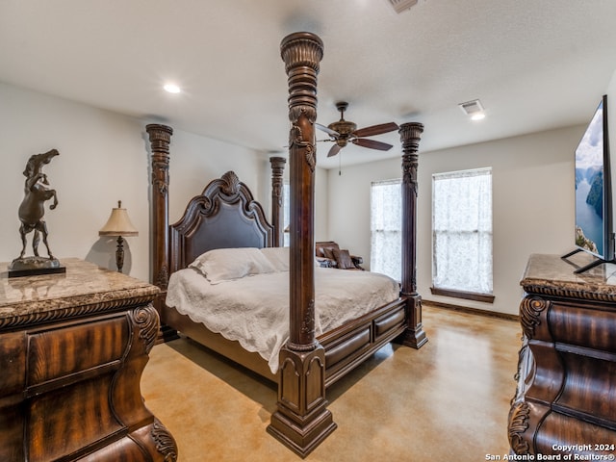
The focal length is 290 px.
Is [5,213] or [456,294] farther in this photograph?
[456,294]

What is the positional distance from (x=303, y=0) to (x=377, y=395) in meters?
2.78

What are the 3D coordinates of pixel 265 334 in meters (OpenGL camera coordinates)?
(-0.32, -0.78, -2.18)

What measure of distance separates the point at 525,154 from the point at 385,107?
2.43 metres

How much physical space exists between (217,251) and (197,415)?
179cm

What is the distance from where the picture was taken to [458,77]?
8.06ft

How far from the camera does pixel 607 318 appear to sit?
90cm

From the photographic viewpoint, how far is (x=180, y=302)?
3.12 metres

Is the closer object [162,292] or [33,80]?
[33,80]

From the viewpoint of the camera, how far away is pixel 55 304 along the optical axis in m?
0.91

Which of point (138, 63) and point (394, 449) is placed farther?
point (138, 63)

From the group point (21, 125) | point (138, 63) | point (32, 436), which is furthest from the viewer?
point (21, 125)

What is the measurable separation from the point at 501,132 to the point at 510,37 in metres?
2.39

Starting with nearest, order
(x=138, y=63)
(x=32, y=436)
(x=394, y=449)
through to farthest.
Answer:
(x=32, y=436) → (x=394, y=449) → (x=138, y=63)

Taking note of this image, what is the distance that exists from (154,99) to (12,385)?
2797mm

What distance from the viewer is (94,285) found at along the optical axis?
3.74 feet

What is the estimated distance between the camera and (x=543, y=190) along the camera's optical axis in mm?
3922

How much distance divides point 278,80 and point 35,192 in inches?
74.8

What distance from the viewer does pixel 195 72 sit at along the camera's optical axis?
7.81 ft

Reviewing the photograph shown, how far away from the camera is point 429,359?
2.97m

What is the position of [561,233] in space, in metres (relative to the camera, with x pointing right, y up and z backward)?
(3.34, -0.03, -3.79)

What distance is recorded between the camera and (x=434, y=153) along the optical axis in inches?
193

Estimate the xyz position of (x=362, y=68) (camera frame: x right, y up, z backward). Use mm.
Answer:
(437, 1303, -2312)
